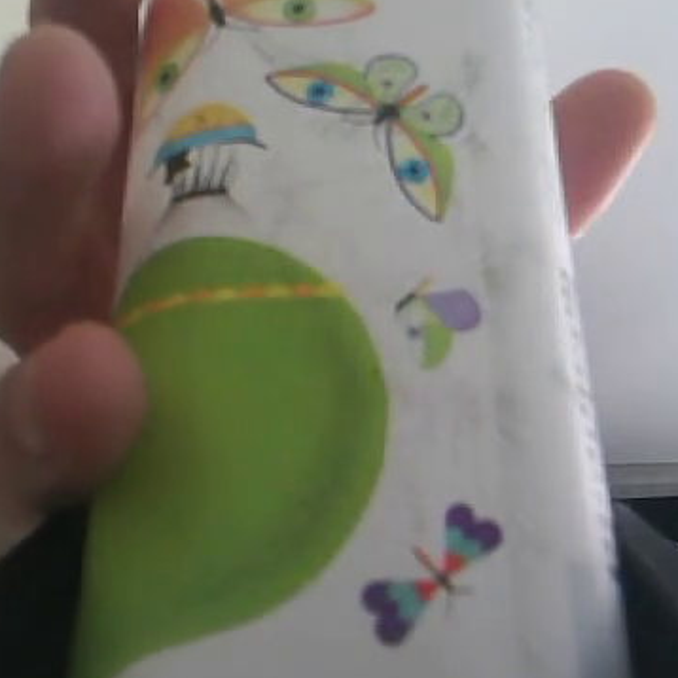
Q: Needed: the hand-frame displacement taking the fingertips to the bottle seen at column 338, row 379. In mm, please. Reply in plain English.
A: The gripper-frame move from the fingertips to the bottle seen at column 338, row 379 is 3 millimetres left, 35 millimetres up and 21 millimetres back.
